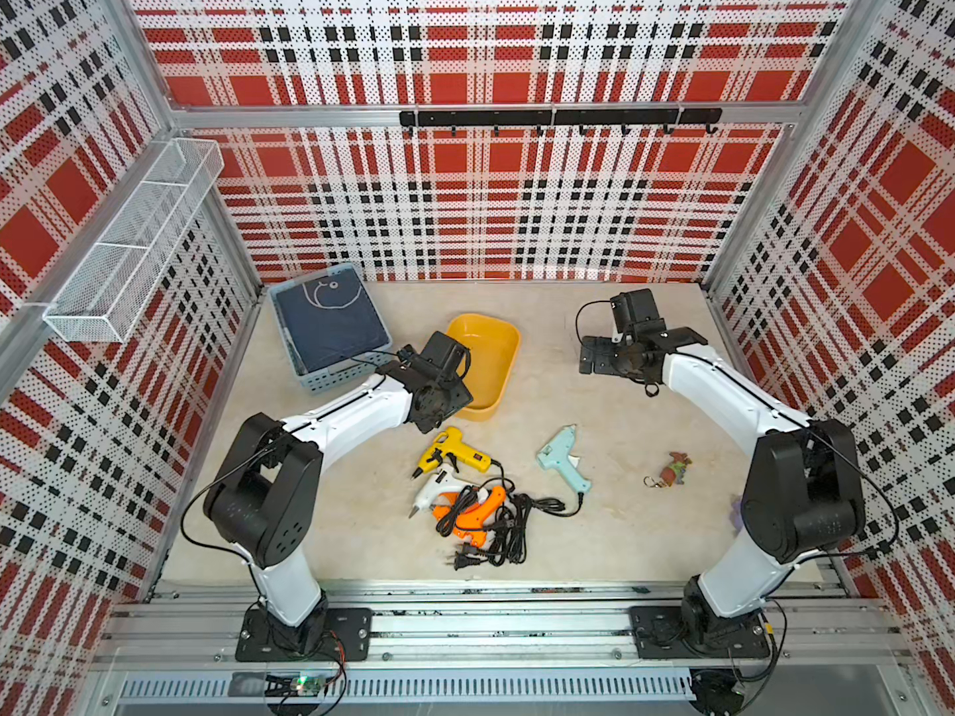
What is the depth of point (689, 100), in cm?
91.2
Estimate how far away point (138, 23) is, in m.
0.81
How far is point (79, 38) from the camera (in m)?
0.72
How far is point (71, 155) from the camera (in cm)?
70.5
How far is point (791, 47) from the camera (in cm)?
84.4
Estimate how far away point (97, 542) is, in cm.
74.5
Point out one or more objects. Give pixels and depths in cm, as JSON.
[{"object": "red green toy keychain", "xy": [673, 473], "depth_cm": 90.4}, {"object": "white wire mesh shelf", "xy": [103, 300], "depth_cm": 69.5}, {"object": "dark blue folded cloth", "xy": [328, 320], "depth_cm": 108.2}, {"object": "aluminium base rail", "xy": [432, 645], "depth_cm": 74.2}]
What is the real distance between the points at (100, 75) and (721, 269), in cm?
131.3
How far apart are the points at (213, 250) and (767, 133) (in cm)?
120.3
